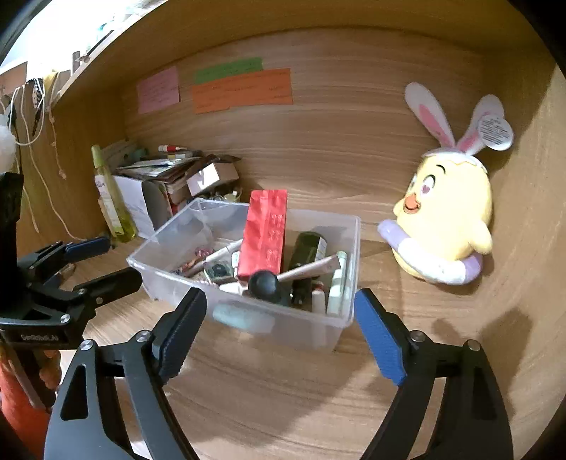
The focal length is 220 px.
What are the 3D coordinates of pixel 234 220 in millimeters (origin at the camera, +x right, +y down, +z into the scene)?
(-69, -23, 337)

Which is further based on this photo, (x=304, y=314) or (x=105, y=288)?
(x=304, y=314)

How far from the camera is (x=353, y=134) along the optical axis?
0.307 m

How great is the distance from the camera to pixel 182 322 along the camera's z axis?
84 millimetres

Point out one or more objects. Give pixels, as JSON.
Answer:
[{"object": "clear bin", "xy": [283, 323]}]

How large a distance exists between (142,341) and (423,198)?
0.924 feet

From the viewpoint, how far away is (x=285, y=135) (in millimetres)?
346

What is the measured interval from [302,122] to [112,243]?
1.515 ft

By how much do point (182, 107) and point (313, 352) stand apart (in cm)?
48.2

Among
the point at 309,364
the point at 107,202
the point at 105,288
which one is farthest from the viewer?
the point at 107,202

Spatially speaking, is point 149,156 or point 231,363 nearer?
point 231,363

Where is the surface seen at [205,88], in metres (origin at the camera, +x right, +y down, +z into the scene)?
(-0.139, -0.280, 0.330)

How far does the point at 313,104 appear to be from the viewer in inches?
11.78

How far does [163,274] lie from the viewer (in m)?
0.205

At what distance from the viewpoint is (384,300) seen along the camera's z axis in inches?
9.63

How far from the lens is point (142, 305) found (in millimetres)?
257

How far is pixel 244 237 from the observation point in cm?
28.6

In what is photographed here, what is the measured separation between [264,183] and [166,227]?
0.207 m
